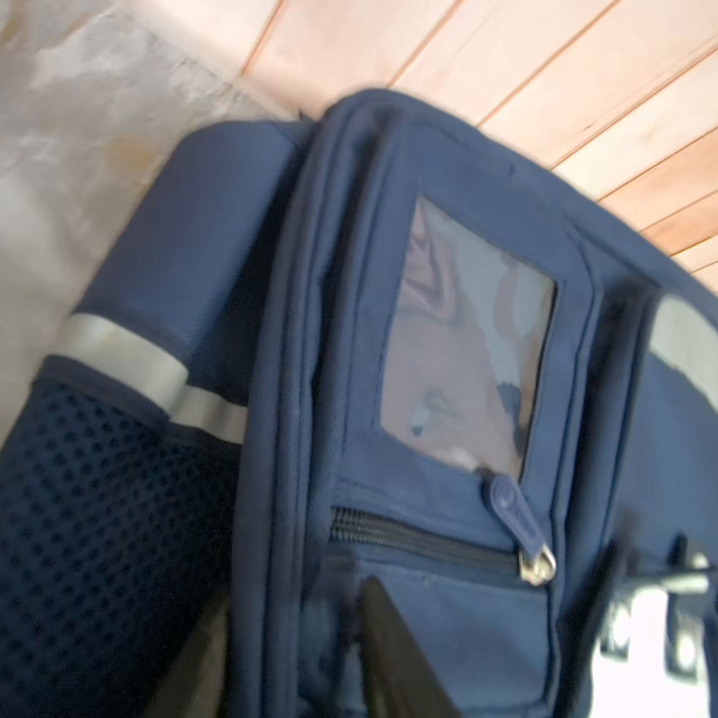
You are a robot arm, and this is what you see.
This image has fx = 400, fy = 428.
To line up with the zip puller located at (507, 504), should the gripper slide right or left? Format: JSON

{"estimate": "right"}

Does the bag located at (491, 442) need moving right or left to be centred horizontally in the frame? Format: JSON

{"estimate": "left"}

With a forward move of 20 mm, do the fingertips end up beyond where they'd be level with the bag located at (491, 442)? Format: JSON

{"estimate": false}

